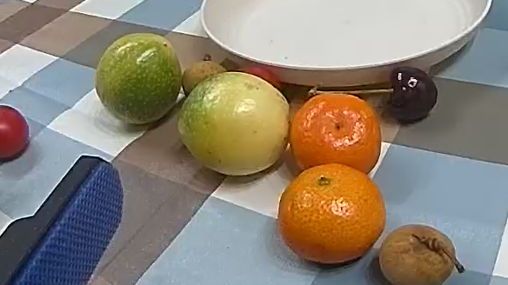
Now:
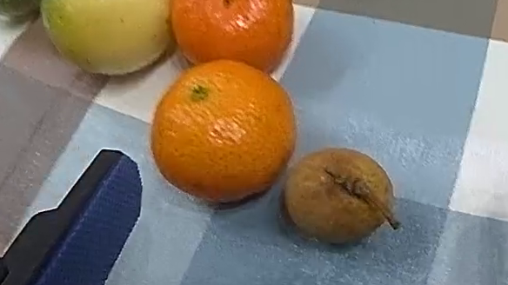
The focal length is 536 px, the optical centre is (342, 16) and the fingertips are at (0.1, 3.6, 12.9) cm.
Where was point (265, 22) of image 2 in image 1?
[364, 143]
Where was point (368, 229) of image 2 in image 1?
[439, 279]
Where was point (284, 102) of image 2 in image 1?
[379, 195]
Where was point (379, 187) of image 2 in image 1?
[449, 248]
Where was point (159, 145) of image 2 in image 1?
[289, 216]
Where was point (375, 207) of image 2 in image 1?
[446, 259]
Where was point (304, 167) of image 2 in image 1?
[395, 235]
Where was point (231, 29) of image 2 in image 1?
[340, 145]
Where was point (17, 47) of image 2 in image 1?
[134, 148]
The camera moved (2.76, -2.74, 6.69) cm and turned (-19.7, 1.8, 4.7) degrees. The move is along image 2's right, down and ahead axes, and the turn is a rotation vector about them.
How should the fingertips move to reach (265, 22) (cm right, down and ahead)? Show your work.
Match in image 1: (364, 143)
Lens distortion: small
With the camera's turn undone = (364, 143) rotated by (19.7, -1.8, -4.7) degrees = (349, -45)
Parallax in x = 349 - 265 = 84 px
Pixels from centre = 349 - 342 = 7 px
Depth = (focal length * move right - pixels from centre * move ahead) / parallax = (536 * 2.76 - 7 * 6.69) / 84 = (1479.36 - 46.83) / 84 = 1432.53 / 84 = 17.1 cm
Right of the camera = (x - centre x) * depth / focal length = (265 - 342) * 17.1 / 536 = -2.5 cm
Down from the camera = (y - centre y) * depth / focal length = (22 - 16) * 17.1 / 536 = 0.2 cm
Offset = (right, down, depth) - fingertips = (-2.5, 0.2, 17.1) - (0.1, 3.6, 12.9) = (-2.6, -3.4, 4.2) cm
Between the fingers? no
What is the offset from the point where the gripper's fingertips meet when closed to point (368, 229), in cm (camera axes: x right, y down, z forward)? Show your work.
Match in image 1: (439, 279)
Lens distortion: too large to triangulate
Depth ≈ 13.0 cm
Right of the camera ≈ 0.7 cm
Down from the camera ≈ 5.5 cm
Offset = (right, down, depth) - fingertips = (0.7, 5.5, 13.0) - (0.1, 3.6, 12.9) = (0.6, 1.9, 0.1) cm
Between the fingers? no
